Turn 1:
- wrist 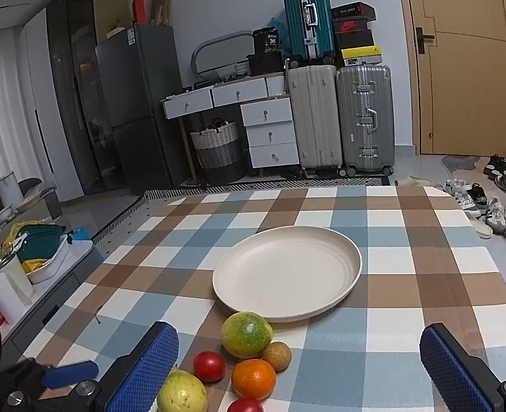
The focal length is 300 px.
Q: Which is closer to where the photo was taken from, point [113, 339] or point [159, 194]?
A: point [113, 339]
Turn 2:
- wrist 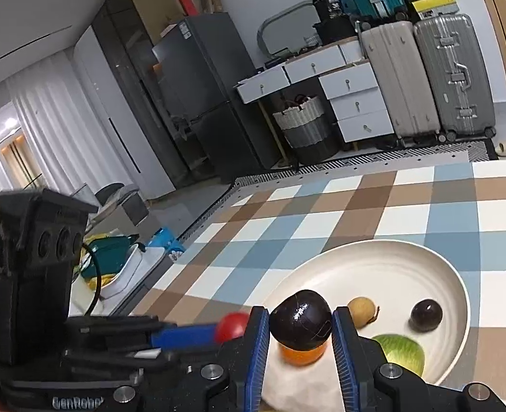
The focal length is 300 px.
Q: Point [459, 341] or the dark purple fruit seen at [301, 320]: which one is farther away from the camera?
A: point [459, 341]
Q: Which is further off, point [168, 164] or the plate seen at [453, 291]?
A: point [168, 164]
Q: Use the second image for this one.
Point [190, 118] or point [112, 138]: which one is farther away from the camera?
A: point [112, 138]
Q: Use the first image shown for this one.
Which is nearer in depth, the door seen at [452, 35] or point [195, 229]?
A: point [195, 229]
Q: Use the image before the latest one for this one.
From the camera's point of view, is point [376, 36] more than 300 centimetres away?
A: nope
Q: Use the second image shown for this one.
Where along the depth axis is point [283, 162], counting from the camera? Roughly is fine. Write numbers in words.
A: two hundred forty-five centimetres
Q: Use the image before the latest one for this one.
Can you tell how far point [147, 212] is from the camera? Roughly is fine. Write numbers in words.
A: two hundred twenty-nine centimetres
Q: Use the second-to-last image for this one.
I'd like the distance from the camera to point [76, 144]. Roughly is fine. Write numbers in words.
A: two hundred eighty-four centimetres
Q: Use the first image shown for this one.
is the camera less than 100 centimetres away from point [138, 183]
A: nope
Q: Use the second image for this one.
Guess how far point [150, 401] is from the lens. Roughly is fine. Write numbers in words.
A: seven centimetres
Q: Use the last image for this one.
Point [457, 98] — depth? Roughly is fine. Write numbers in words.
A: one hundred thirty-two centimetres
